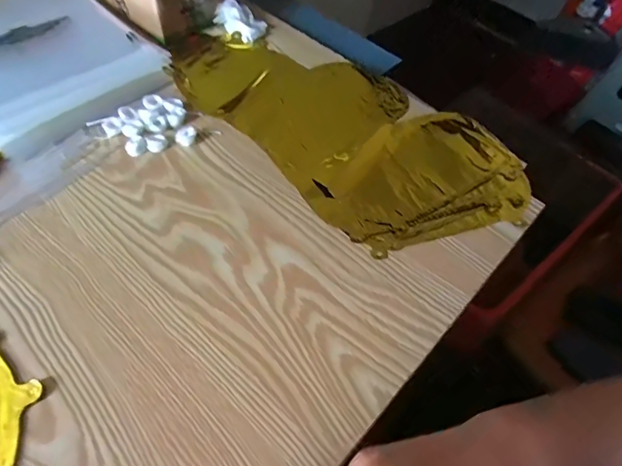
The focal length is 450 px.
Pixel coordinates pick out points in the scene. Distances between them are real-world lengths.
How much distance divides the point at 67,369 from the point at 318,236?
9.21 inches

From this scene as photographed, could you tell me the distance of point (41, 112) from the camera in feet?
1.624

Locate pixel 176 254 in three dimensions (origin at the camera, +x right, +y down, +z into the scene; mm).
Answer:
(-124, 20, 416)

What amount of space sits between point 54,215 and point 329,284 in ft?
0.888

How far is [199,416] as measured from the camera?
0.337 m

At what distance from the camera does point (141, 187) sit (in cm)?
45.8

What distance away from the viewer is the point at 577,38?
181.5 cm

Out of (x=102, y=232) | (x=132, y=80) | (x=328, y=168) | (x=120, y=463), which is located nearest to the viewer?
(x=120, y=463)

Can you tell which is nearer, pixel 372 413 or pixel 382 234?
pixel 372 413

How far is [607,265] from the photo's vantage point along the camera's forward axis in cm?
79.7

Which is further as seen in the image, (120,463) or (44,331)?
(44,331)

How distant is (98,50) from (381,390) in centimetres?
51.6

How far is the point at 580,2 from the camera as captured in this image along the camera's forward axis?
5.522 ft

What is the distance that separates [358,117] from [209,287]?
0.268 meters

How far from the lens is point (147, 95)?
52.7 cm

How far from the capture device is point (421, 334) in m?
0.380

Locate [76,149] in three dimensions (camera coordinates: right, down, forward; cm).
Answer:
(-25.1, -9.0, 48.4)

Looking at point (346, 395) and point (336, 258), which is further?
point (336, 258)

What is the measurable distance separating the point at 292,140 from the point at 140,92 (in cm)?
19.0

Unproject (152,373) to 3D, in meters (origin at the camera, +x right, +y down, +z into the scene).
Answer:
(-0.123, 0.109, 0.355)

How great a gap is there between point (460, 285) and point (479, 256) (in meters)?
0.040

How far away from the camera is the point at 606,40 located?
1.760m

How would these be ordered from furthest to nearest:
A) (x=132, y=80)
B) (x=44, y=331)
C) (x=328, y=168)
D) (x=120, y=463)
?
(x=132, y=80)
(x=328, y=168)
(x=44, y=331)
(x=120, y=463)
